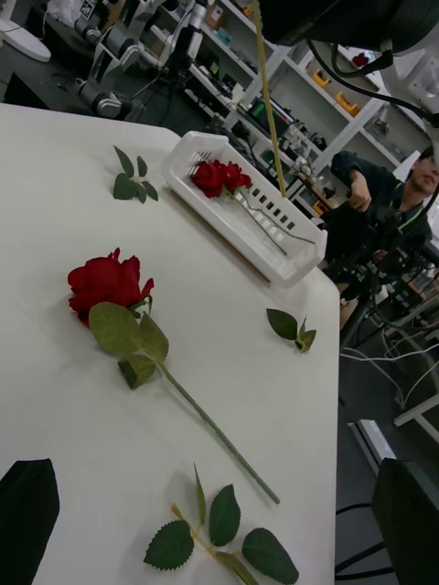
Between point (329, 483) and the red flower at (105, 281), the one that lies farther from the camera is point (329, 483).
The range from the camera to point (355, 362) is 9.6 feet.
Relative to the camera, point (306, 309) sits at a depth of 2.7 feet.
